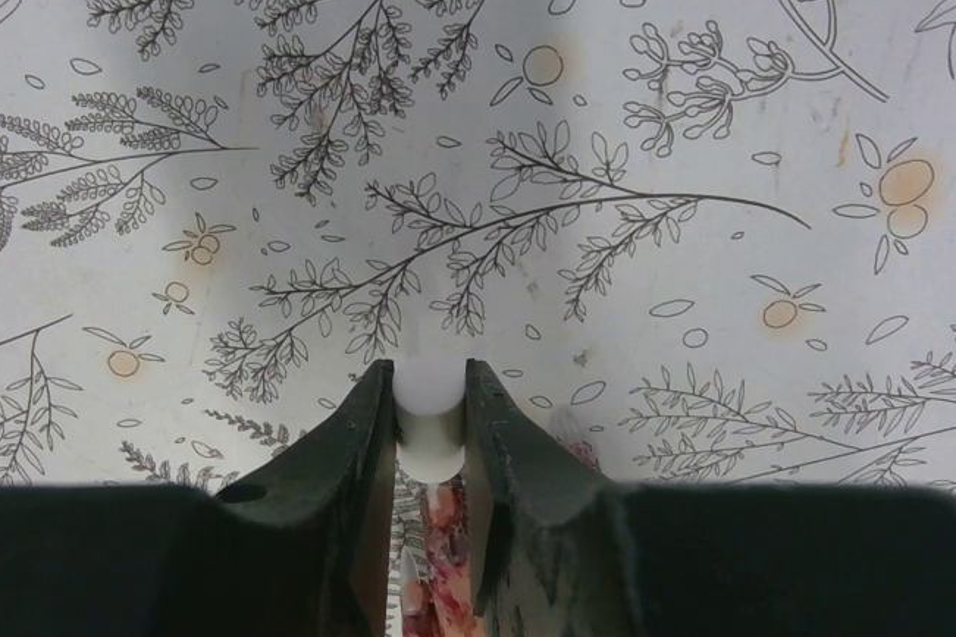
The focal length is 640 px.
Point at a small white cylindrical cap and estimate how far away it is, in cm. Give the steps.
Pixel: (429, 377)
Edges: (428, 357), (428, 482)
Apparent size = 482 - 357 = 125 px
Actual size: about 2.7 cm
Distance = focal length * actual size / apparent size = 640 * 2.7 / 125 = 13.8 cm
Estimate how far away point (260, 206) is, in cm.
15.8
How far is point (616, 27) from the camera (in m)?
0.143
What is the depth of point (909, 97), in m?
0.146
